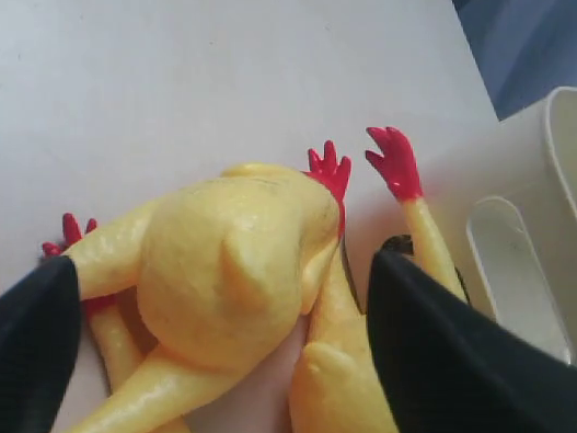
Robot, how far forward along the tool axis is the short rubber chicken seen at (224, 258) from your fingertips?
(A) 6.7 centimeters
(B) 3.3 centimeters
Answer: (A)
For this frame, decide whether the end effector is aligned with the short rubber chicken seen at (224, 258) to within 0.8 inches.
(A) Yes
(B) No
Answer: (B)
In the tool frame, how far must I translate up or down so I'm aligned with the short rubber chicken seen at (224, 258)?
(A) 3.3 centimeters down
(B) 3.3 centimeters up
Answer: (A)
